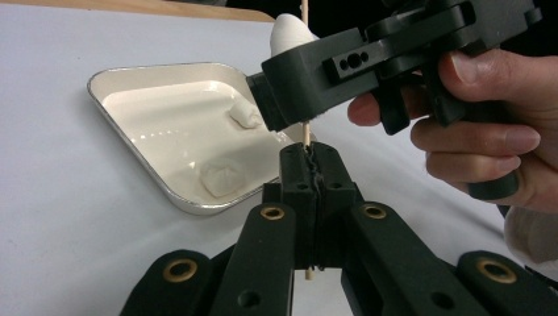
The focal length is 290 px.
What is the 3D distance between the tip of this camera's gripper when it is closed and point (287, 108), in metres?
0.029

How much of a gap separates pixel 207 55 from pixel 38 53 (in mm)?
160

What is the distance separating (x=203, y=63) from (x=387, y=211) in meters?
0.261

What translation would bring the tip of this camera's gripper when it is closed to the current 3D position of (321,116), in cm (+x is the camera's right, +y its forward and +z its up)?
(4.2, 23.1, 5.8)

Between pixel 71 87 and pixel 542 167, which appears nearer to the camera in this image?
pixel 542 167

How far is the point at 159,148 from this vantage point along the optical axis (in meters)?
0.210

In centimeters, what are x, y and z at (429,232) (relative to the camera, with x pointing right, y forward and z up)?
(14.1, 26.6, -6.9)

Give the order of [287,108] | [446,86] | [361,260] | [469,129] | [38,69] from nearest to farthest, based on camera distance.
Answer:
[361,260] → [287,108] → [446,86] → [469,129] → [38,69]

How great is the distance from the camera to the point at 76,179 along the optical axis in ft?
0.555

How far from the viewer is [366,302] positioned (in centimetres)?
6.7

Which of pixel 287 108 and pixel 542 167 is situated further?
pixel 542 167

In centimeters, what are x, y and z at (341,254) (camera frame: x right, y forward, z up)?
(1.8, 8.1, -2.7)

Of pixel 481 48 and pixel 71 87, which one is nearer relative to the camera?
pixel 481 48

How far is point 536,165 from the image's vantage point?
0.508 feet

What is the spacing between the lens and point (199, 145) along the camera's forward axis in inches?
8.93

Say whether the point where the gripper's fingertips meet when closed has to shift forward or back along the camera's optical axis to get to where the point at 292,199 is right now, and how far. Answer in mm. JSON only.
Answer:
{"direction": "back", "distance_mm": 32}

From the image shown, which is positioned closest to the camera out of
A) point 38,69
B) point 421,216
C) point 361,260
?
point 361,260

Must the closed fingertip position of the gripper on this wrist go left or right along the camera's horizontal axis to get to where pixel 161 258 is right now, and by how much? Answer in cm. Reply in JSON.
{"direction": "left", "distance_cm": 3.4}

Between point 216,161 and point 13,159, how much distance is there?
0.392ft

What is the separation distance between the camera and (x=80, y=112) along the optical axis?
20.7 cm

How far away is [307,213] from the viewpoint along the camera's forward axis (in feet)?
0.266

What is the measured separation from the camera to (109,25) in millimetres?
307

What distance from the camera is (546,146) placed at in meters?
0.147

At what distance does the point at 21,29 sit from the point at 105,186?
0.190 m

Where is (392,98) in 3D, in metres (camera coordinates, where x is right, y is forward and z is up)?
(0.063, 0.157, 0.033)

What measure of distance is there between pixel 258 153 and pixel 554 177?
0.627 feet

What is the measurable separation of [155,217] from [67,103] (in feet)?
0.385
